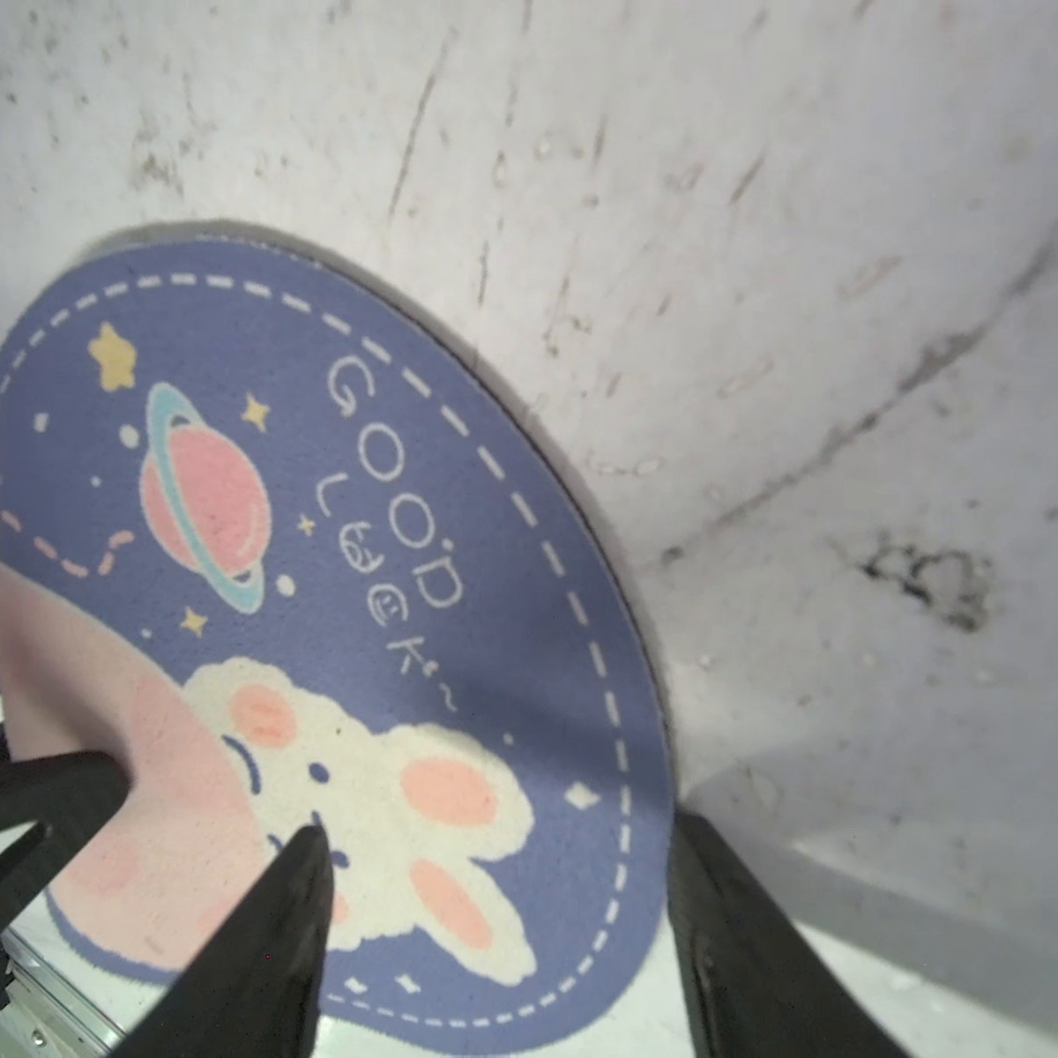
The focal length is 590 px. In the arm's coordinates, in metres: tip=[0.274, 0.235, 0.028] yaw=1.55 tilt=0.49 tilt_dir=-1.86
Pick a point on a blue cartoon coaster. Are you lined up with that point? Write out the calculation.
Blue cartoon coaster: at (309, 600)
Spot straight below the gripper: (533, 801)
Error right in the image: about -0.047 m
Error up in the image: about 0.028 m
Image right, in the arm's axes = (cos(yaw), sin(yaw)) = (cos(1.55), sin(1.55)) = (0.021, 1.000)
Image up, in the arm's axes = (-sin(yaw), cos(yaw)) = (-1.000, 0.021)
Move = error right * image right + error up * image up = -0.047 * (0.021, 1.000) + 0.028 * (-1.000, 0.021) = (-0.029, -0.046) m
New position = tip + move = (0.274, 0.235) + (-0.029, -0.046) = (0.245, 0.189) m
Distance to move = sqrt((-0.029)^2 + (-0.046)^2) = 0.054 m
Lined up (within 0.02 m)? 0.054 >= 0.02, so no
